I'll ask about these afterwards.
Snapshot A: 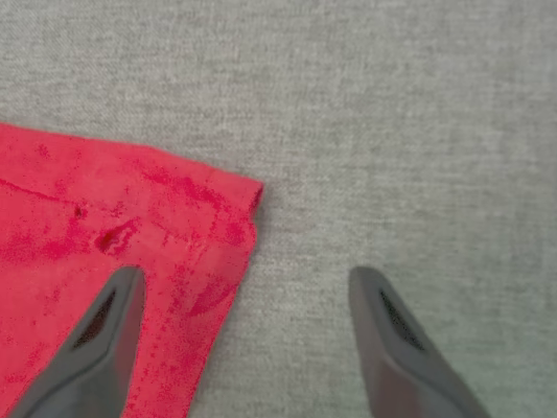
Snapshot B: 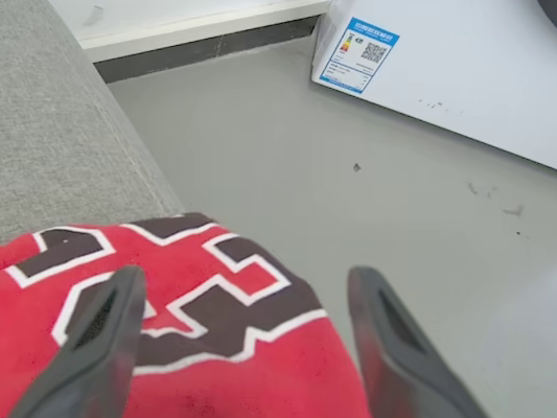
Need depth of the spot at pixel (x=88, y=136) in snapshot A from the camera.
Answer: 143 mm.
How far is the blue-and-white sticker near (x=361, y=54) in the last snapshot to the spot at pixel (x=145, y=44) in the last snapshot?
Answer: 370 mm.
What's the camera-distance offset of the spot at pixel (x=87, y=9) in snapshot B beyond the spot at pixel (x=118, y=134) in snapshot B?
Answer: 358 mm.
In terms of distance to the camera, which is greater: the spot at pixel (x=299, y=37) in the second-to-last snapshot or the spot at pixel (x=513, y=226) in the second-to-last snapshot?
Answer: The spot at pixel (x=299, y=37) in the second-to-last snapshot.
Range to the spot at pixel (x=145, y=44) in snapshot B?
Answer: 683 mm.
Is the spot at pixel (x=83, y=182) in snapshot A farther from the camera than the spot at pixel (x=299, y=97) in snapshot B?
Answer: Nope.
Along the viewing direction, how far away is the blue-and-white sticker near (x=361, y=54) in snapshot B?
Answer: 881 mm.
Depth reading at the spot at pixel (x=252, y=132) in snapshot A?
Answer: 136 mm.
